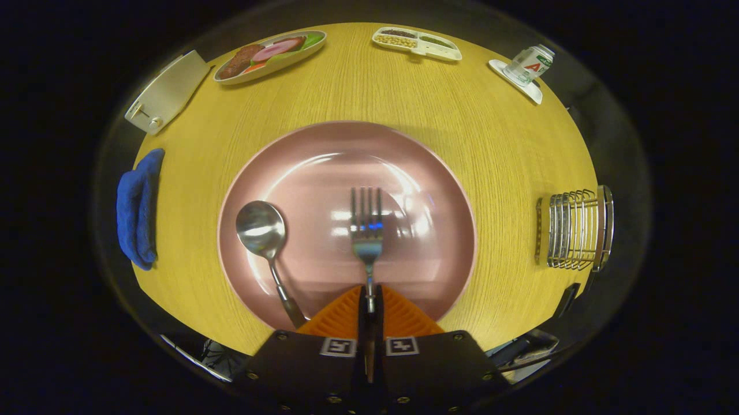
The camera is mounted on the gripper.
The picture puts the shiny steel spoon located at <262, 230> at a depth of 128 mm.
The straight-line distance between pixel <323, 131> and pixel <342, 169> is 40 mm.
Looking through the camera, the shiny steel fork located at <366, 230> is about 141 mm away.
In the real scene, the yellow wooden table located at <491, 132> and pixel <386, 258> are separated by 209 mm, point to point.
